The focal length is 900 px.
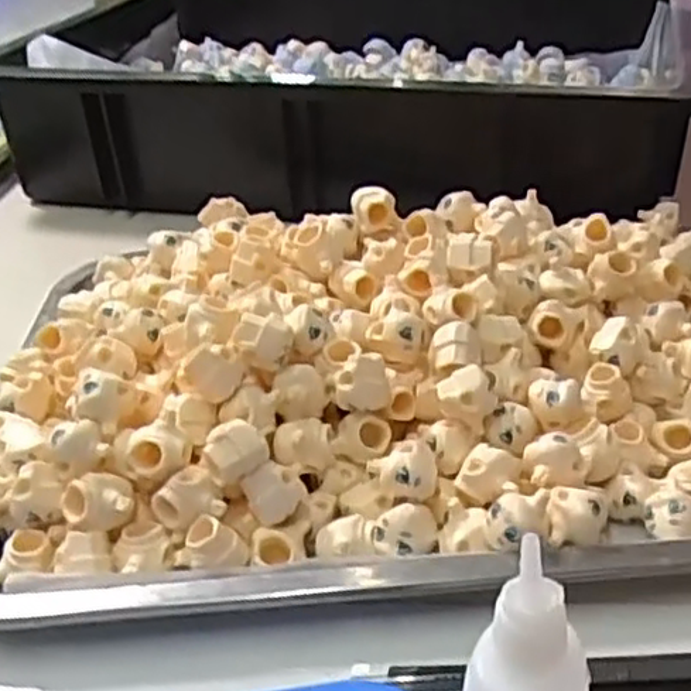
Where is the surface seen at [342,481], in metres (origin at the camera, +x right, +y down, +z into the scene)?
(-0.001, 0.050, 0.332)

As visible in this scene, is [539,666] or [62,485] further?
[62,485]

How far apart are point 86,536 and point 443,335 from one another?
0.146 meters

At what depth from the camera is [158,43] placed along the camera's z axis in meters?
0.756

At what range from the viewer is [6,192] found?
2.036ft

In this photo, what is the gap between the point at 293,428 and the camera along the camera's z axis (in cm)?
32.4

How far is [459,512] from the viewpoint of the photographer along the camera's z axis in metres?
0.310

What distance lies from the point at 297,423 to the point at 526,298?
0.114 m

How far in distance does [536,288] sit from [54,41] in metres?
0.382

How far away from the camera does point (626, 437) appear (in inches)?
13.25

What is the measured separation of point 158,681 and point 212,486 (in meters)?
0.064

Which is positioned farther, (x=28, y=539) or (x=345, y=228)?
(x=345, y=228)

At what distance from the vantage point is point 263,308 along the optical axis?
34.8 cm

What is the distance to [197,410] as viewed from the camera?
327 millimetres

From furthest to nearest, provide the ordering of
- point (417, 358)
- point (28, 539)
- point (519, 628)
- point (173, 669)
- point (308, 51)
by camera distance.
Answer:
1. point (308, 51)
2. point (417, 358)
3. point (28, 539)
4. point (173, 669)
5. point (519, 628)

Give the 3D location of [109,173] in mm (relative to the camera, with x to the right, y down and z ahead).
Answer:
(-149, -109, 581)

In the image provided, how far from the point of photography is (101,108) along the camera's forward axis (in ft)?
1.803

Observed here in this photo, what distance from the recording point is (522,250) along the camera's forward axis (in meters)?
0.395

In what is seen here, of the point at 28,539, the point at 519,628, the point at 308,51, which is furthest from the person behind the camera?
the point at 308,51

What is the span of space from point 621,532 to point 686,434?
4.7 centimetres

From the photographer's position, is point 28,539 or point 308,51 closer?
point 28,539

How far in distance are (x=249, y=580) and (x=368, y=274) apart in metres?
0.143

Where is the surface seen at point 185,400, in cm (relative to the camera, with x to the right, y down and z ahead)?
(-5.8, 2.0, 32.9)
